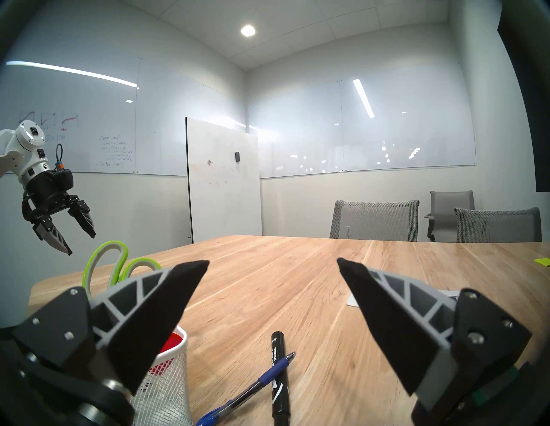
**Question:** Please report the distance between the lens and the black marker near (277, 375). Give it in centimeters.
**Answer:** Depth: 20.7 cm.

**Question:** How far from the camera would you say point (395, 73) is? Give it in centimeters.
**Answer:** Somewhere near 219.6 cm.

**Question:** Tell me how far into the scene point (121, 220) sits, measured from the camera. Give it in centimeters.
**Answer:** The depth is 176.2 cm.

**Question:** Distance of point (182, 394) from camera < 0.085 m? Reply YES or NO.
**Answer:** NO

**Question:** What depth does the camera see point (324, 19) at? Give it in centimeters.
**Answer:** Depth: 212.3 cm.

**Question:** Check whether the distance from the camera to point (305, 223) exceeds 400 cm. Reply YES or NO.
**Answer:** NO

